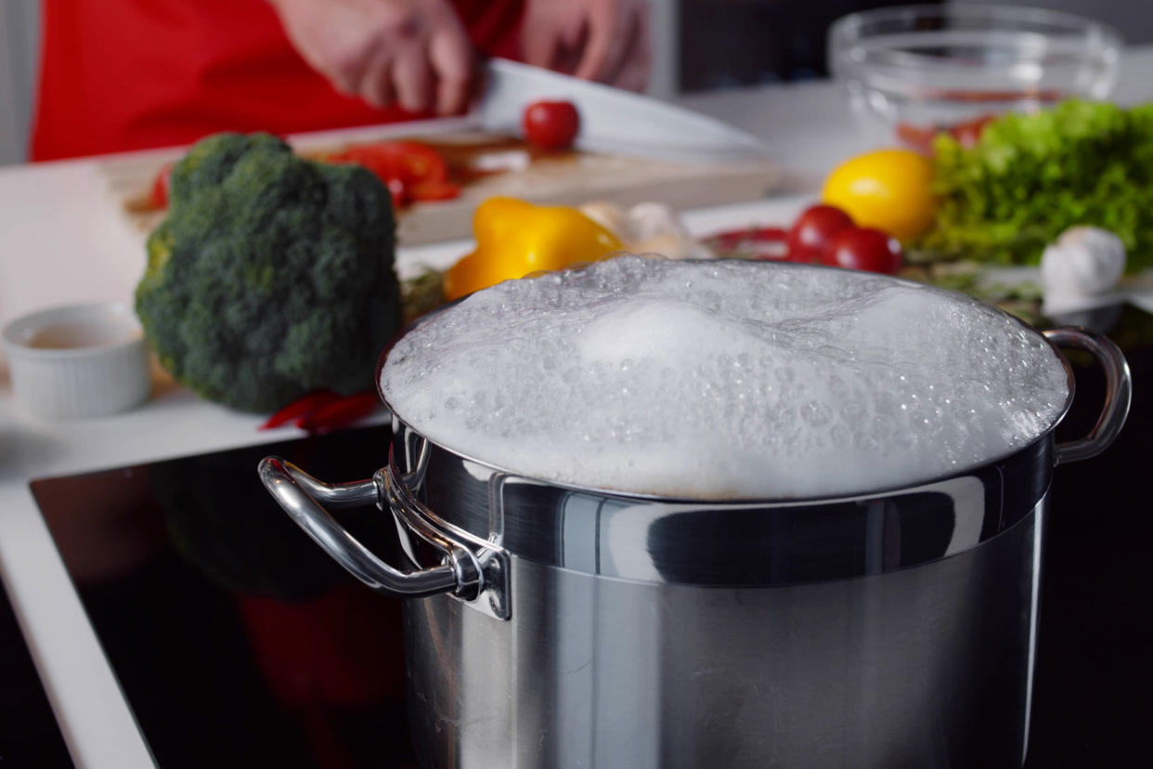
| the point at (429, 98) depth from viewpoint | 138.2 centimeters |
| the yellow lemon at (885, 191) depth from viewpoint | 119.6 centimeters |
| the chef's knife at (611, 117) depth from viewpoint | 132.8 centimeters |
